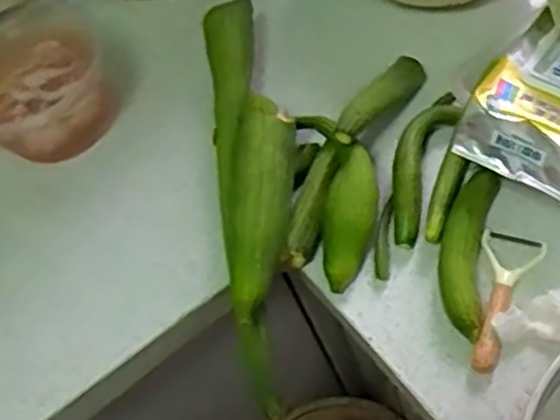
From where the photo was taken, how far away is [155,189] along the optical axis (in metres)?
0.77

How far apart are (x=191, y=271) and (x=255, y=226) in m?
0.11

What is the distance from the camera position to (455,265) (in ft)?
2.01

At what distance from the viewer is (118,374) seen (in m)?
0.69

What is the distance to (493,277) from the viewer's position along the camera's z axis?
0.63 meters

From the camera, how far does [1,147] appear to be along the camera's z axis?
0.80 m

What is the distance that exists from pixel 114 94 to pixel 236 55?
0.14 metres

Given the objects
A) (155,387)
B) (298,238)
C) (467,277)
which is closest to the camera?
(467,277)

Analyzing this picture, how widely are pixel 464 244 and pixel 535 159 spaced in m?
0.10

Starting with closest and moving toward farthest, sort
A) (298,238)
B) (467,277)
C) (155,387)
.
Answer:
(467,277), (298,238), (155,387)

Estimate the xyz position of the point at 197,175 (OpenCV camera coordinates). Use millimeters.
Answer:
(-77, -34, 751)

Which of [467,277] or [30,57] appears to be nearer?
[467,277]

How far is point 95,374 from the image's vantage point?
2.229ft

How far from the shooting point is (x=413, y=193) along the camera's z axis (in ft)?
2.19

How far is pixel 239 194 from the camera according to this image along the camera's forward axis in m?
0.67

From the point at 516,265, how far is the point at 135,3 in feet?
1.78

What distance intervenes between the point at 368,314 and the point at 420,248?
3.18 inches

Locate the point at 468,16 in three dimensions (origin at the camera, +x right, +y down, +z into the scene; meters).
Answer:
(0.218, -0.222, 0.808)

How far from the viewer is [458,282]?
605 mm

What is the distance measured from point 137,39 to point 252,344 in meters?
0.39

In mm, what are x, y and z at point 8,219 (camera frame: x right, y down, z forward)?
(-268, 11, 799)
